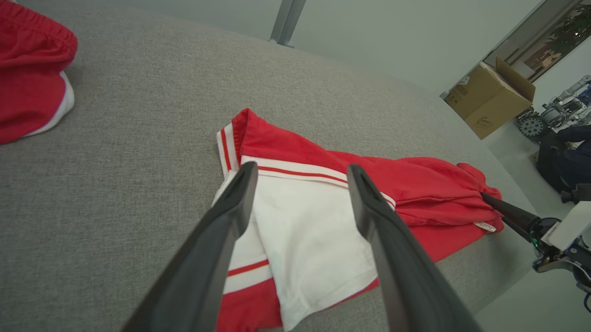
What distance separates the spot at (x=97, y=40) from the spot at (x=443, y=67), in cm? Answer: 111.5 centimeters.
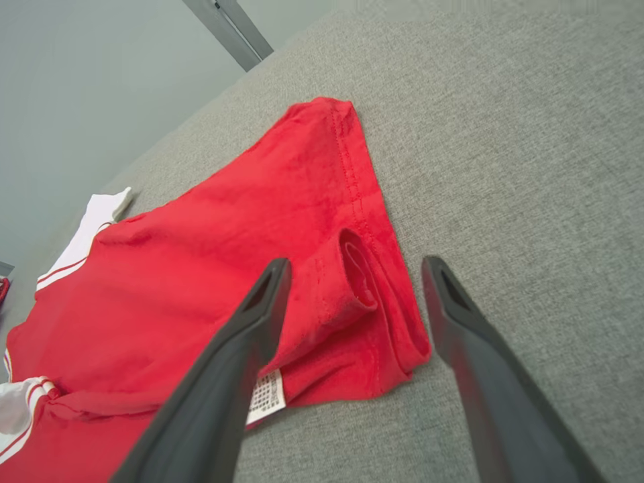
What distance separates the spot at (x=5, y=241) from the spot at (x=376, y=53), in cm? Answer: 110.5 centimeters.
